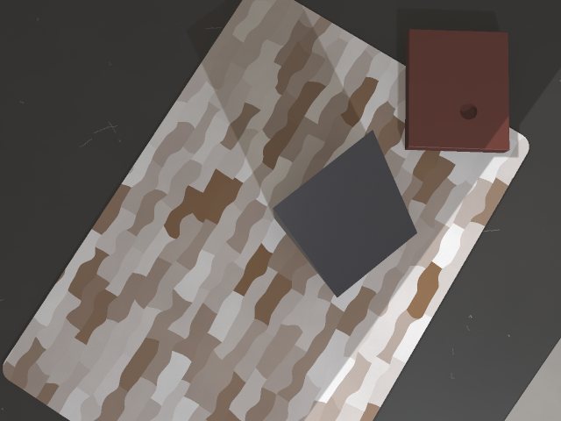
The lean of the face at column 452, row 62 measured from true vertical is 90°.
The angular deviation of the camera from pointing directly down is 6°.
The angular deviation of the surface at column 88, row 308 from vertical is 90°.
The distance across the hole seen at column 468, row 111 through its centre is 0.5 inches.
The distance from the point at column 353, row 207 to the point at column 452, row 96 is 4.9 inches.
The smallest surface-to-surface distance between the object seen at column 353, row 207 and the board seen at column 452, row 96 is 1.3 inches.
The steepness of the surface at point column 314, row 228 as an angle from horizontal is 45°.
